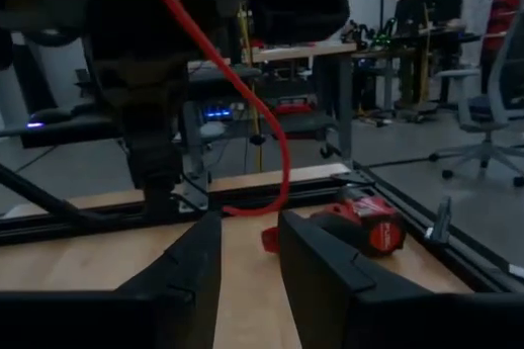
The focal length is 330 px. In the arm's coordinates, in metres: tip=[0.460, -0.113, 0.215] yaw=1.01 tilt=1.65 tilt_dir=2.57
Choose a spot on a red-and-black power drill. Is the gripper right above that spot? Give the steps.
Red-and-black power drill: at (362, 223)
Going straight down, the gripper lands: below the image
Error right in the image ≈ 0.155 m
Error up in the image ≈ 0.272 m
Image right, in the arm's axes = (cos(yaw), sin(yaw)) = (cos(1.01), sin(1.01)) = (0.532, 0.847)
Image up, in the arm's axes = (-sin(yaw), cos(yaw)) = (-0.847, 0.532)
Move = error right * image right + error up * image up = 0.155 * (0.532, 0.847) + 0.272 * (-0.847, 0.532) = (-0.148, 0.276) m
Goal = tip + move = (0.460, -0.113) + (-0.148, 0.276) = (0.312, 0.163) m
Distance to move = sqrt((-0.148)^2 + 0.276^2) = 0.313 m
Lined up (within 0.02 m)? 0.313 >= 0.02, so no
